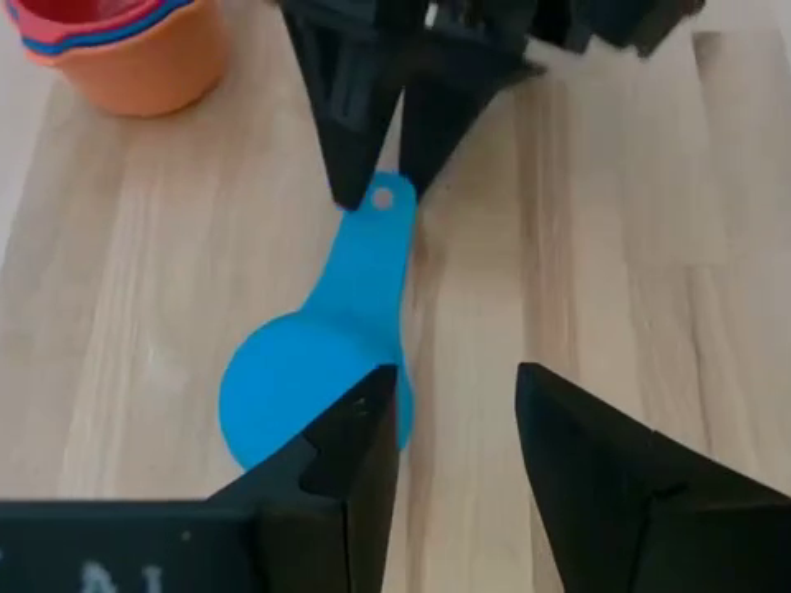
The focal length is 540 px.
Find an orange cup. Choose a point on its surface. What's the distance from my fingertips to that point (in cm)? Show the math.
Where the fingertips would meet: pixel (459, 394), depth ≈ 11.0 cm
Orange cup: pixel (144, 74), depth ≈ 23.2 cm
Ahead = object depth - fingertip depth = 23.2 - 11.0 = 12.2 cm
Right of the fingertips ≈ -12.7 cm
Down from the fingertips ≈ -11.8 cm
Distance = √(ahead² + right² + down²) = √(12.2² + (-12.7)² + (-11.8)²) = 21.2 cm
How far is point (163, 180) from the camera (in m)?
0.25
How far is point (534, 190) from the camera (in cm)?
24.7
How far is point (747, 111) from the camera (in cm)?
25.8
